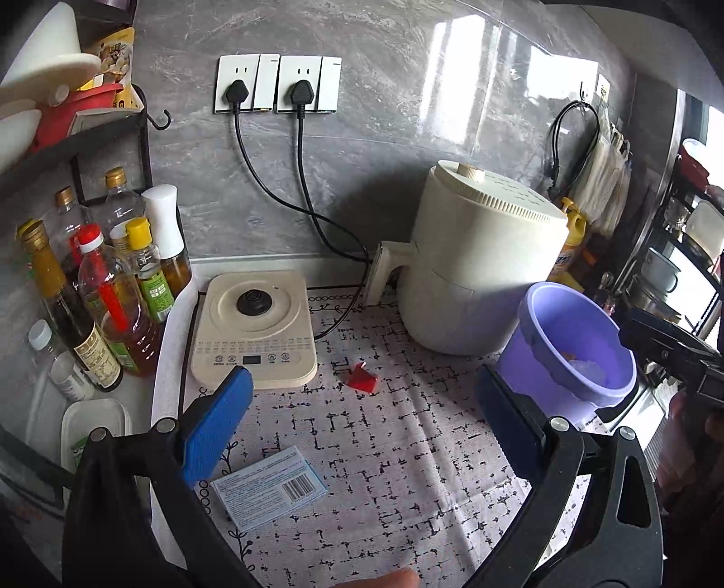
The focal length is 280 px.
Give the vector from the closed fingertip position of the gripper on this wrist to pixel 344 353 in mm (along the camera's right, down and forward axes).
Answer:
(-24, 58, 271)

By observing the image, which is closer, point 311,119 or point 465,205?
point 465,205

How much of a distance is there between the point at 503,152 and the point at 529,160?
0.08m

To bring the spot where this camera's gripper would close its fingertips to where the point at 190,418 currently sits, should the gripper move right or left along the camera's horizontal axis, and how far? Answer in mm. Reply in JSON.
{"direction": "left", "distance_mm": 55}

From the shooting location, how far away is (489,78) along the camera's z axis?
13.70 inches

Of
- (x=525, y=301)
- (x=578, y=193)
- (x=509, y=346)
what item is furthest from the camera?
(x=578, y=193)

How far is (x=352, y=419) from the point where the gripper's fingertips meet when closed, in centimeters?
22.9

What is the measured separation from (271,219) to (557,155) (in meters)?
0.62

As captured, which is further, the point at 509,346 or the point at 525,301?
the point at 509,346

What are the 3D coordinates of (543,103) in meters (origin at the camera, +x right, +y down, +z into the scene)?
(0.379, -0.389, 0.387)

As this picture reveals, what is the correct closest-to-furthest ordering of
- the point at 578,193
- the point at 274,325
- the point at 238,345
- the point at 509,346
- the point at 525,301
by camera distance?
the point at 525,301
the point at 509,346
the point at 238,345
the point at 274,325
the point at 578,193

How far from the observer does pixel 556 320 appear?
0.35 m

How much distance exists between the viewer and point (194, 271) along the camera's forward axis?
17.20 inches

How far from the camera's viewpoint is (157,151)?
0.981 ft

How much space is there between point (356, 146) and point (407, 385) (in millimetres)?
365

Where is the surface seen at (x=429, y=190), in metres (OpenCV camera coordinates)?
(0.095, -0.139, 0.362)

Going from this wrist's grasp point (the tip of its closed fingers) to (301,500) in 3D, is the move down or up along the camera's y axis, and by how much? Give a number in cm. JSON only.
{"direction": "down", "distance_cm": 17.3}

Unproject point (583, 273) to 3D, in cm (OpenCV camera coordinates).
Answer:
(66.9, -4.9, 64.5)

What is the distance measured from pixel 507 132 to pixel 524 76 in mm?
135

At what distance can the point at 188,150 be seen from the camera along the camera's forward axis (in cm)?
31.9

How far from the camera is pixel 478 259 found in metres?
0.31

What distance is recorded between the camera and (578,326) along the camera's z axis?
32.9 centimetres

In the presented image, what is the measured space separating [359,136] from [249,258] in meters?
0.28

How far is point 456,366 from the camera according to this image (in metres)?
0.41

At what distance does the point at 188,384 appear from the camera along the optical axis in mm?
309

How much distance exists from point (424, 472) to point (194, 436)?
0.29 meters
